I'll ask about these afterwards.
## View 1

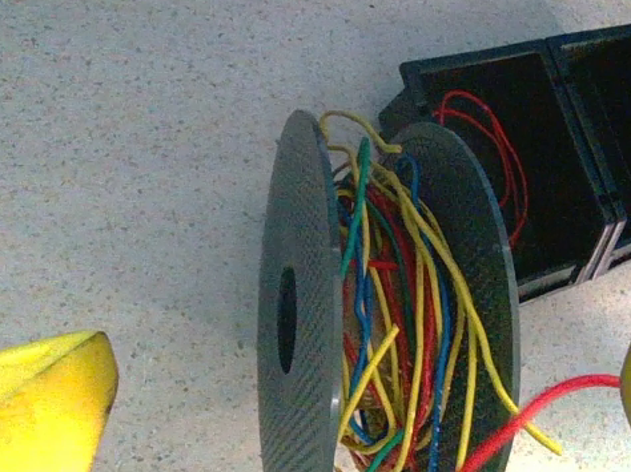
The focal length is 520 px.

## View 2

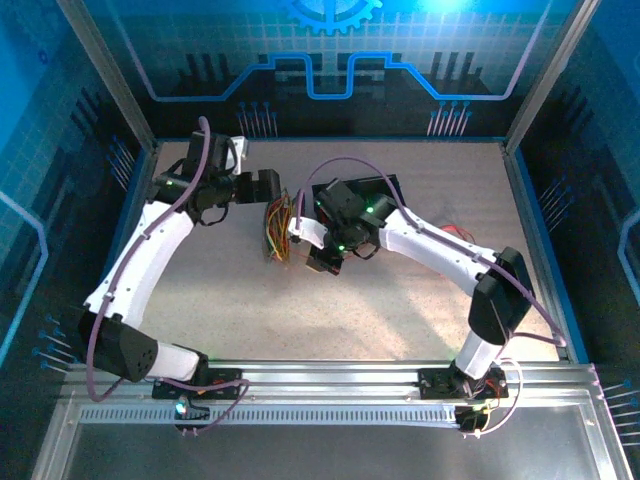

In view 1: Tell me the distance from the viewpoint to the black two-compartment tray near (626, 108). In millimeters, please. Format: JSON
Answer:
{"value_mm": 454}
